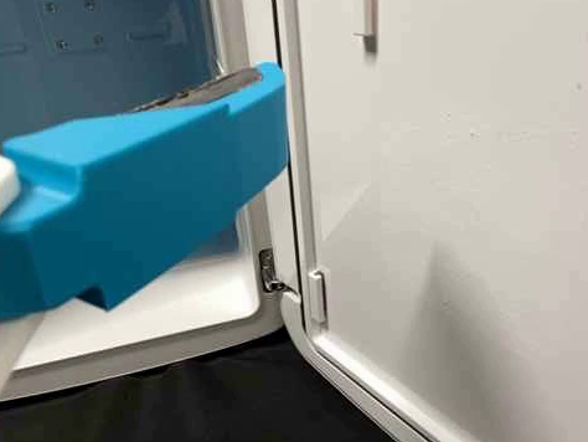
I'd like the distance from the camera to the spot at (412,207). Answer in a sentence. The z-distance from the camera to the spot at (412,207) is 0.238 meters.
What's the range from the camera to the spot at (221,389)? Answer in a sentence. Seen from the camera, the spot at (221,389) lies at a depth of 0.367 meters.
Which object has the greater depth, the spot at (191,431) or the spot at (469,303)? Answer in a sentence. Between the spot at (469,303) and the spot at (191,431), the one that lies farther from the camera is the spot at (191,431).
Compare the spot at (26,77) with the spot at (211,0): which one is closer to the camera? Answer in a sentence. Of the spot at (26,77) and the spot at (211,0), the camera is closer to the spot at (211,0).
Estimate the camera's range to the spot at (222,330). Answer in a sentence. The distance from the camera to the spot at (222,330) is 0.381 meters.
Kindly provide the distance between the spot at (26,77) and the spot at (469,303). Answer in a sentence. The real-world distance between the spot at (26,77) and the spot at (469,303) is approximately 0.411 meters.
